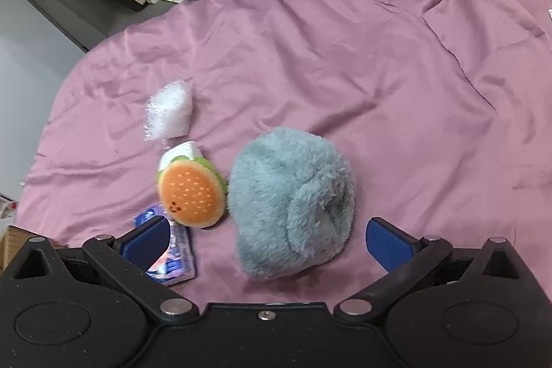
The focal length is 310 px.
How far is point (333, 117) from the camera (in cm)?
24.7
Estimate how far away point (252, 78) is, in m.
0.308
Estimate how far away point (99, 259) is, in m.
0.072
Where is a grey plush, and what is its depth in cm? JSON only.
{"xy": [291, 186], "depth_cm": 16.0}
